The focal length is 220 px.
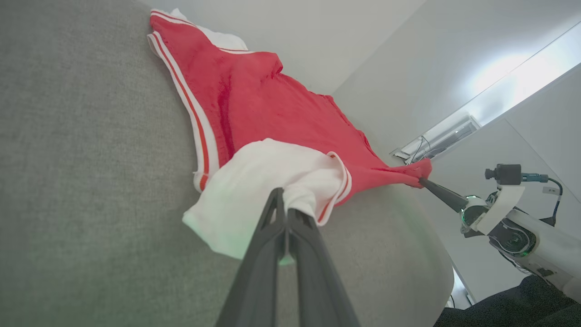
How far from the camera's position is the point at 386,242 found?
30.6 centimetres

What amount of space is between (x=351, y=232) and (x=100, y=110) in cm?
26.3

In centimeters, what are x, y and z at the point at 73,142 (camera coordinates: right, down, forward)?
(-13.2, -0.9, 13.1)

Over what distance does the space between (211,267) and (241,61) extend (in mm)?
223

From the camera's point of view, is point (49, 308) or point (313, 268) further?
point (49, 308)

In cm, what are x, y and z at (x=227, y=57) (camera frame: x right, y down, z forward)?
(-7.3, -11.7, 26.0)

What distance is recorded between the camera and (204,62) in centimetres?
23.1

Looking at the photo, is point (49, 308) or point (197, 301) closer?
point (49, 308)

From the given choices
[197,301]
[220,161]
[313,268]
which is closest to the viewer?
[313,268]

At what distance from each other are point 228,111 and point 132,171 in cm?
9.3

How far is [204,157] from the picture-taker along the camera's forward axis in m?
0.17

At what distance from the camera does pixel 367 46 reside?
0.68 meters

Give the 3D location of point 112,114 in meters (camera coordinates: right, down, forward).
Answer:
(-0.127, -0.031, 0.157)

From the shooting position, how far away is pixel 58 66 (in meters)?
0.15

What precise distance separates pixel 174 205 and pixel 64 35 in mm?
172

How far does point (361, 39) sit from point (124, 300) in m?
0.74

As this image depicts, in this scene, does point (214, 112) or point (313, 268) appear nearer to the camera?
point (313, 268)

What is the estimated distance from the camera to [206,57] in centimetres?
23.8

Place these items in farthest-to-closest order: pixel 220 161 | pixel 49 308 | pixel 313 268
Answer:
pixel 220 161 > pixel 49 308 > pixel 313 268

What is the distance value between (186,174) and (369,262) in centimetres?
22.1

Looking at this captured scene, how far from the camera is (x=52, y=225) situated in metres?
0.11

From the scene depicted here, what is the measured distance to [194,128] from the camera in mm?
181

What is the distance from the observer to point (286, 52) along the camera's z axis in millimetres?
578
